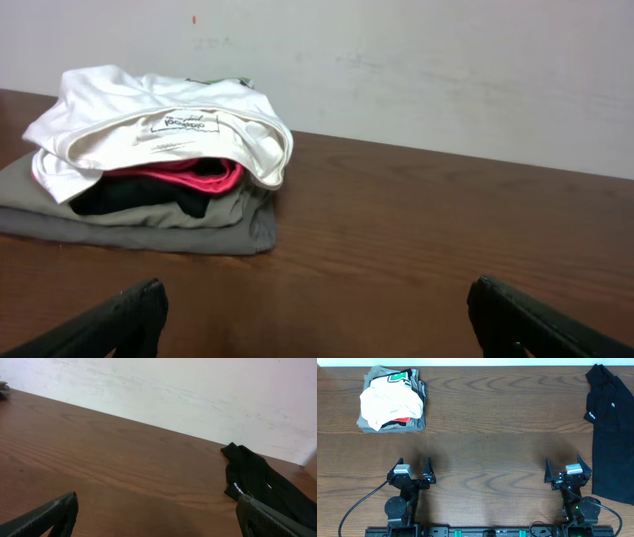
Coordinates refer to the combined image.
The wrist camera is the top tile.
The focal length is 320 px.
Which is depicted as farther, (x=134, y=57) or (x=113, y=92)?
(x=134, y=57)

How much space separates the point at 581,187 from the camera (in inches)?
24.05

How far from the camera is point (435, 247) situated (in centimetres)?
39.0

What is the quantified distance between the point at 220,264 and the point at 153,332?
0.24 m

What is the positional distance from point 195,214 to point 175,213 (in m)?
0.02

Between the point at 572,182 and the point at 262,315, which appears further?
the point at 572,182

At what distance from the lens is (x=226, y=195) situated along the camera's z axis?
308 millimetres

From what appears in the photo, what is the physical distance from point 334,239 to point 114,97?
0.26m

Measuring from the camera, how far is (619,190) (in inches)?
24.84

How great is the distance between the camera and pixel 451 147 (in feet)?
2.13

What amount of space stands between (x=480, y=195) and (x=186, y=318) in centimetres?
45.8

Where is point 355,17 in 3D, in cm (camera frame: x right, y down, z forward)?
(5.8, -26.3, 52.1)

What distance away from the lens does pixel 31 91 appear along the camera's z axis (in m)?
0.57

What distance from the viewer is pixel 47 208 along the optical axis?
286 mm

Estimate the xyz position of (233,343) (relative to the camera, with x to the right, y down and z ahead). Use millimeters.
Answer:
(-67, 128, 250)

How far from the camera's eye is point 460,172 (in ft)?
1.91

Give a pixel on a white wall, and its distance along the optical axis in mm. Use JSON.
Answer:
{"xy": [416, 59], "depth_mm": 558}

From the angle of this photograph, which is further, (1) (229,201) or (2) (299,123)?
(2) (299,123)
